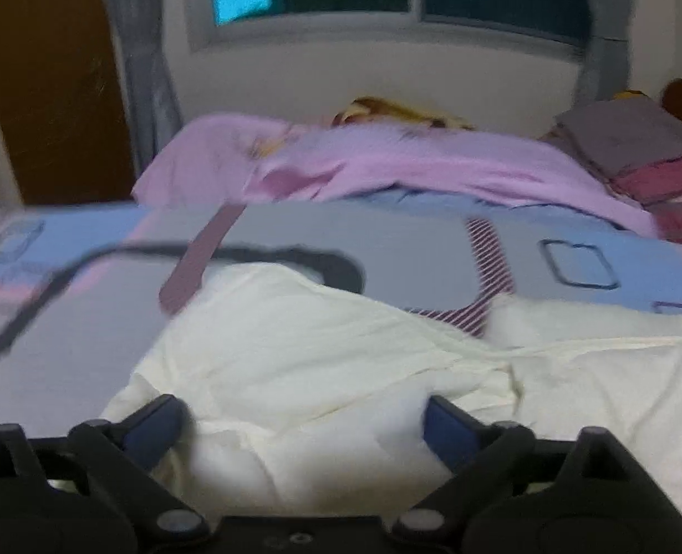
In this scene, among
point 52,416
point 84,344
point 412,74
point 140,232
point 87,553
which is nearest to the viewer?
point 87,553

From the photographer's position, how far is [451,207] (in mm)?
453

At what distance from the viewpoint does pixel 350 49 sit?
1445 millimetres

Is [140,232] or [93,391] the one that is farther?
[140,232]

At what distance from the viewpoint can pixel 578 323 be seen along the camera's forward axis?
191 millimetres

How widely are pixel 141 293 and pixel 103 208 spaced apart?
0.19m

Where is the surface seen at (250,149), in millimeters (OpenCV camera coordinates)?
(-182, -267, 820)

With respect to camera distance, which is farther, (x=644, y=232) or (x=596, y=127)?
(x=596, y=127)

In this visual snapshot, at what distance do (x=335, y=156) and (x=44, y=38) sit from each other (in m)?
1.84

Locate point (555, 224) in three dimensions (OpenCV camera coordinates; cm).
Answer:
(22.1, -5.6, 38.5)

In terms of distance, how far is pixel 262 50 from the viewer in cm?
145.7

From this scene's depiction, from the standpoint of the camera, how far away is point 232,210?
393 millimetres

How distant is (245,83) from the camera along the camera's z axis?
1525mm

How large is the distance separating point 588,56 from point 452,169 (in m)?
1.45

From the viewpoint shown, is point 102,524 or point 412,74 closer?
point 102,524

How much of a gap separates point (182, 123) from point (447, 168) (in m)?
1.46

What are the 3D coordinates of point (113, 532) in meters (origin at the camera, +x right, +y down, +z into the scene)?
(-0.034, 0.039, 0.047)

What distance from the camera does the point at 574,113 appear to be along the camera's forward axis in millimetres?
1301

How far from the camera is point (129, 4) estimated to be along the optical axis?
1.19 m

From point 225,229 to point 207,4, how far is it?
1.54 metres

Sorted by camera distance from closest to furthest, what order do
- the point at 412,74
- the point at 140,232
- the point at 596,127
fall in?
the point at 140,232
the point at 596,127
the point at 412,74

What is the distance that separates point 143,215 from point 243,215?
0.363ft

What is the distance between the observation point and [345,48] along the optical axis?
1443 millimetres
